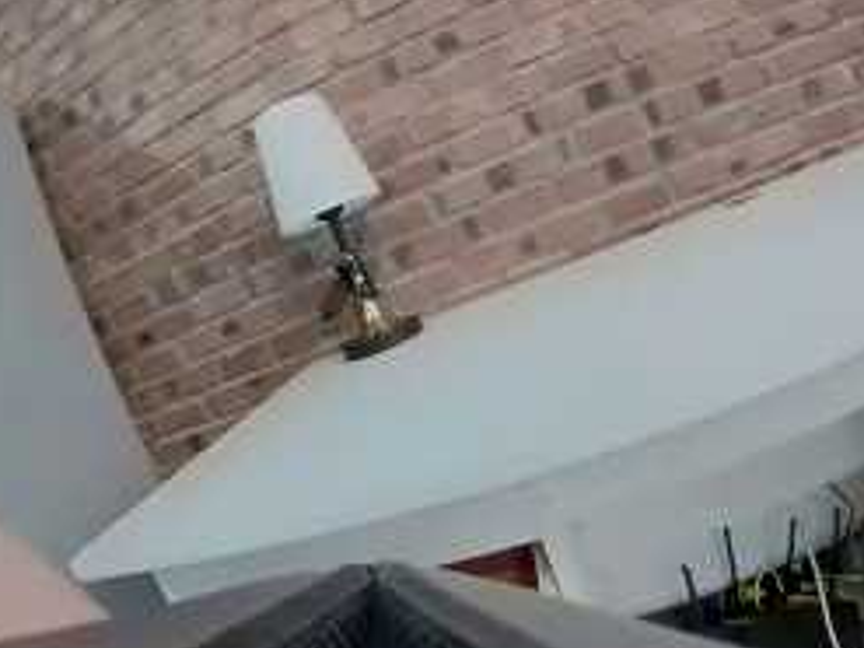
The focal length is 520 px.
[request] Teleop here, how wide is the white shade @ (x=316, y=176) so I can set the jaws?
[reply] 0.127 meters
